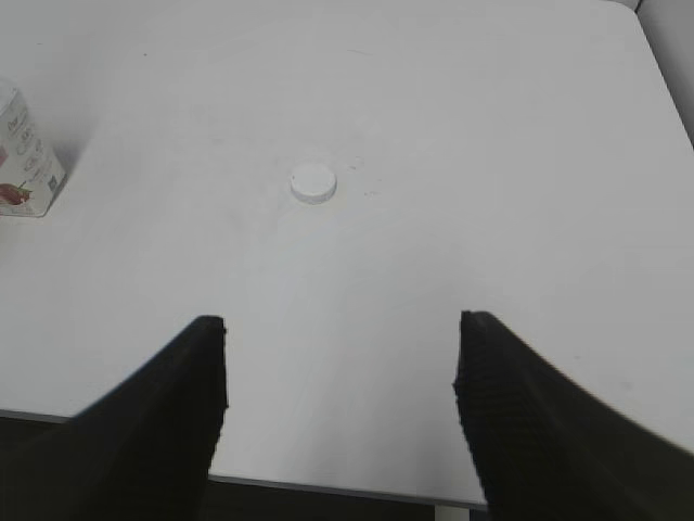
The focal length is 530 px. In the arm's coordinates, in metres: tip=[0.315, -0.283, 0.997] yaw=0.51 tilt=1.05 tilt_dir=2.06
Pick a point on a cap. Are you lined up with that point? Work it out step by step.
Cap: pixel (312, 182)
Where the gripper would land if it went straight down: (327, 519)
Gap right in the picture ≈ -0.013 m
Gap up in the picture ≈ 0.261 m
Picture right, in the arm's axes = (cos(yaw), sin(yaw)) = (cos(0.51), sin(0.51)) = (0.873, 0.488)
Picture up, in the arm's axes = (-sin(yaw), cos(yaw)) = (-0.488, 0.873)
Move = gap right · picture right + gap up · picture up = -0.013 · (0.873, 0.488) + 0.261 · (-0.488, 0.873) = (-0.139, 0.222) m
Target = tip + move = (0.315, -0.283) + (-0.139, 0.222) = (0.176, -0.061) m
Distance to move = √((-0.139)² + 0.222²) = 0.262 m
Lined up (within 0.02 m)? 0.262 ≥ 0.02, so no
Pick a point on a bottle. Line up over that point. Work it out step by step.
Bottle: pixel (24, 155)
Where the gripper would land if it went straight down: (327, 519)
Gap right in the picture ≈ -0.224 m
Gap up in the picture ≈ 0.235 m
Picture right, in the arm's axes = (cos(yaw), sin(yaw)) = (cos(0.51), sin(0.51)) = (0.873, 0.488)
Picture up, in the arm's axes = (-sin(yaw), cos(yaw)) = (-0.488, 0.873)
Move = gap right · picture right + gap up · picture up = -0.224 · (0.873, 0.488) + 0.235 · (-0.488, 0.873) = (-0.310, 0.096) m
Target = tip + move = (0.315, -0.283) + (-0.310, 0.096) = (0.005, -0.187) m
Distance to move = √((-0.310)² + 0.096²) = 0.325 m
Lined up before the move (within 0.02 m)? 0.325 ≥ 0.02, so no
